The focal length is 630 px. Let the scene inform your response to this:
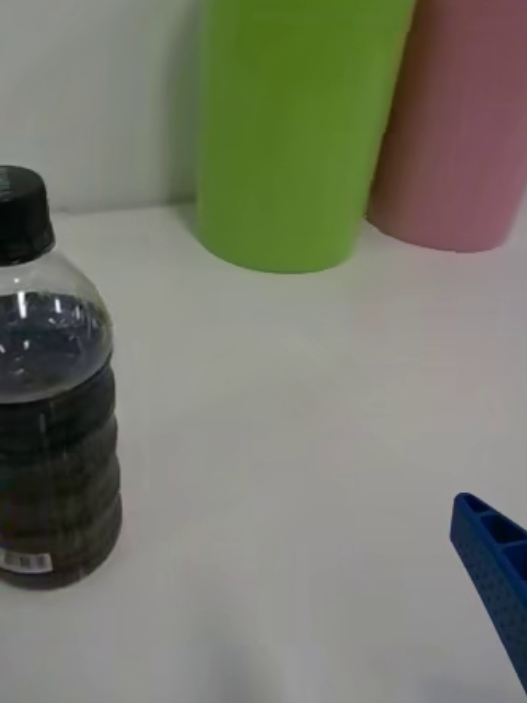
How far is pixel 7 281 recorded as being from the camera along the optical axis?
0.203 meters

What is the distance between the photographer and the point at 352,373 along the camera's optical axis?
426mm

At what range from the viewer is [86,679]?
0.800 ft

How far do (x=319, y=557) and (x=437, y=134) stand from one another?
1.271ft

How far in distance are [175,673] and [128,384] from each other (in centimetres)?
18.6

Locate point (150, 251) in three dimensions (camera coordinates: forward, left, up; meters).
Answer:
(0.537, 0.098, 0.087)

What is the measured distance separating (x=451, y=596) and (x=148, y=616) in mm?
137

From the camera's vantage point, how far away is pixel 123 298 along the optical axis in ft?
1.554

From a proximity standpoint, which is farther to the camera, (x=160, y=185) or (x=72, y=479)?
(x=160, y=185)

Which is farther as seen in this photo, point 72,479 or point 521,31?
point 521,31

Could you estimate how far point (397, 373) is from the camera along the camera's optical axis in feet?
1.414

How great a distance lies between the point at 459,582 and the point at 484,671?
0.041m

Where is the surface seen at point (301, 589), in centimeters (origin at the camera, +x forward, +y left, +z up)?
(28.7, -1.7, -10.8)

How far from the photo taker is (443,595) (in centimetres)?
29.3

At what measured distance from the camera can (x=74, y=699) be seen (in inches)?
9.36

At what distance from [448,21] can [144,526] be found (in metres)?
0.438

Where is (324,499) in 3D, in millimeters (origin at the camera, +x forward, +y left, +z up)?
(332, -31, -78)

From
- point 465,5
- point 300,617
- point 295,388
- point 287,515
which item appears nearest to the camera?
point 300,617

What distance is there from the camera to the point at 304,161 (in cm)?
46.9

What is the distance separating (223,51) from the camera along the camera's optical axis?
0.443 metres

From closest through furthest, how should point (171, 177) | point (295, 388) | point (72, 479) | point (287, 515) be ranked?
point (72, 479), point (287, 515), point (295, 388), point (171, 177)

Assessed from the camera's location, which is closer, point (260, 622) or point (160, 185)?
point (260, 622)

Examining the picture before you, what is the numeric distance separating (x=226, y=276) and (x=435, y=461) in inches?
9.26
